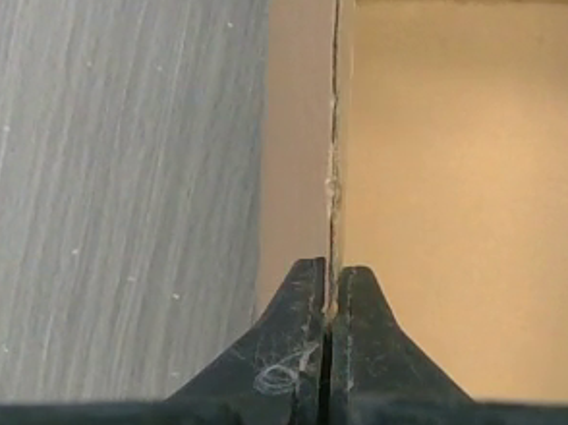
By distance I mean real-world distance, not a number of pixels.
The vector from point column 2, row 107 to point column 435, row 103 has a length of 24.3 cm.
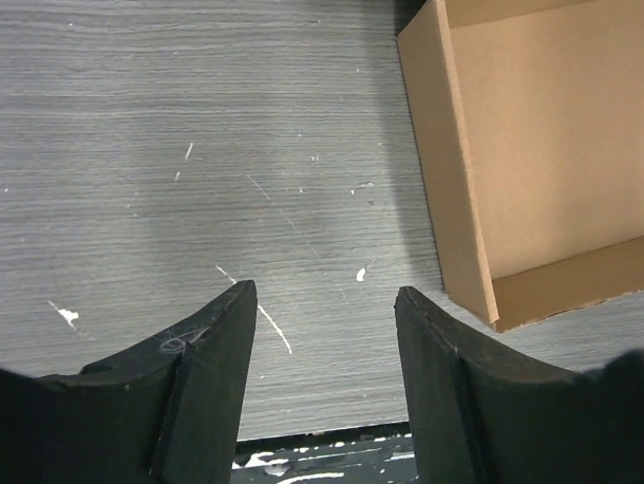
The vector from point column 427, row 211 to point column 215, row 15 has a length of 18.4 cm.
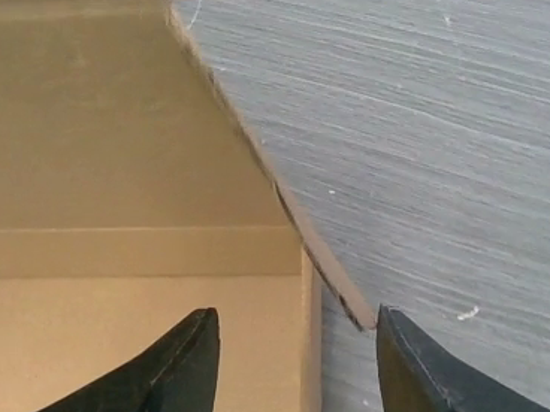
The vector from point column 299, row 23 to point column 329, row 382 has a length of 22.9 cm.
